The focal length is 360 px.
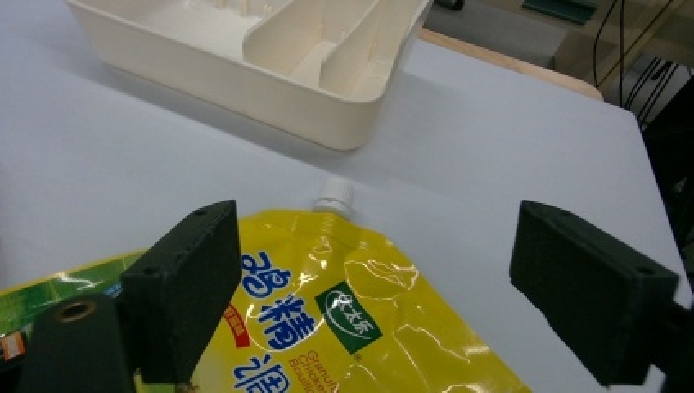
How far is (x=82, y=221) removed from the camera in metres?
0.18

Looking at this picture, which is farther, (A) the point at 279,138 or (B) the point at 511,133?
(B) the point at 511,133

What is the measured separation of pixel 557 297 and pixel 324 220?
12.2 centimetres

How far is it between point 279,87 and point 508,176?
170mm

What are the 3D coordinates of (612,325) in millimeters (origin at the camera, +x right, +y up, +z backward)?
(51, -24, -67)

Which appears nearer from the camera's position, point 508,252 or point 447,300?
point 447,300

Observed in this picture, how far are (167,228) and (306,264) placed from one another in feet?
0.26

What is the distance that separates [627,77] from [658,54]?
0.46m

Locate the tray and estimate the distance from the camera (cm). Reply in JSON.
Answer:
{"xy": [269, 99], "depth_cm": 21.7}

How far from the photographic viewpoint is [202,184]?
0.21m

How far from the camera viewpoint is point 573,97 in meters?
0.34

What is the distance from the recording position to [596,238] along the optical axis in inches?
2.96

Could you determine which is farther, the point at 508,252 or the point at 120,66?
the point at 120,66

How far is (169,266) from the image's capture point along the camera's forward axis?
0.07m

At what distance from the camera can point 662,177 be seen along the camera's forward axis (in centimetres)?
103.6

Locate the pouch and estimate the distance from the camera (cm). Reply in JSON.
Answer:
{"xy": [342, 320], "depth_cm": 16.3}

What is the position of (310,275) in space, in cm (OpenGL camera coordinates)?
(-1.7, -3.9, -17.2)

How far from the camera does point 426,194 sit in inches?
9.13

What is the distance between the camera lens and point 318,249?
179 millimetres
